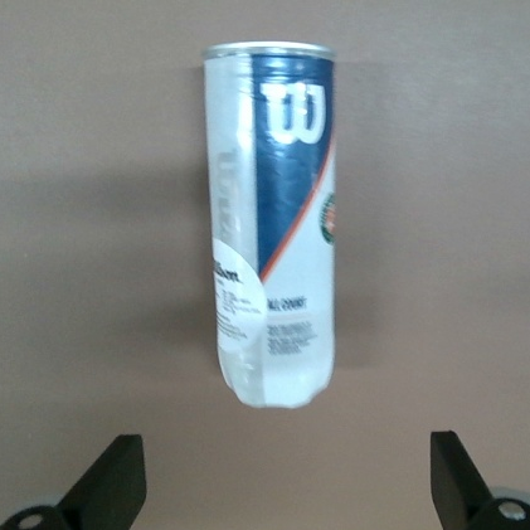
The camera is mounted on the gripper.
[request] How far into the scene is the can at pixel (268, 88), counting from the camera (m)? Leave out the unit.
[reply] 0.238
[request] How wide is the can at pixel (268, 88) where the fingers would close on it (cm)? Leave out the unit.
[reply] 6.8
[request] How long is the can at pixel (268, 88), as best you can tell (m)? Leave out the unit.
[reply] 0.195
